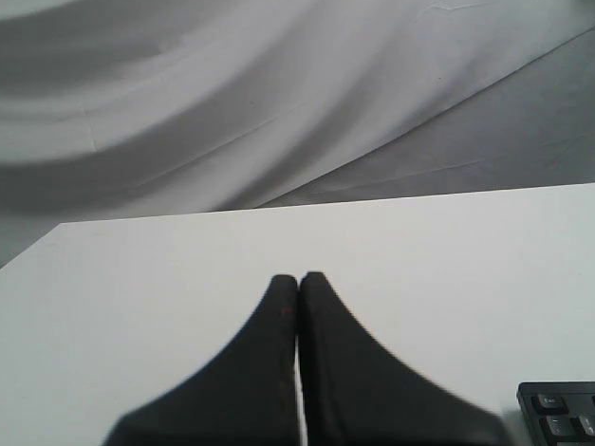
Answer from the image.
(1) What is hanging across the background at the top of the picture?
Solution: It is a sheet of grey fabric with soft folds.
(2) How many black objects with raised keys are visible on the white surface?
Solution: There is one such object.
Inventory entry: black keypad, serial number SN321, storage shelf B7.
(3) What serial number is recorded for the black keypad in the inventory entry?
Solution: SN321
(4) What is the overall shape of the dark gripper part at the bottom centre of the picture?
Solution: Roughly triangular, tapering upwards
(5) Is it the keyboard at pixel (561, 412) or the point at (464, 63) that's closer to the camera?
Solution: The keyboard at pixel (561, 412).
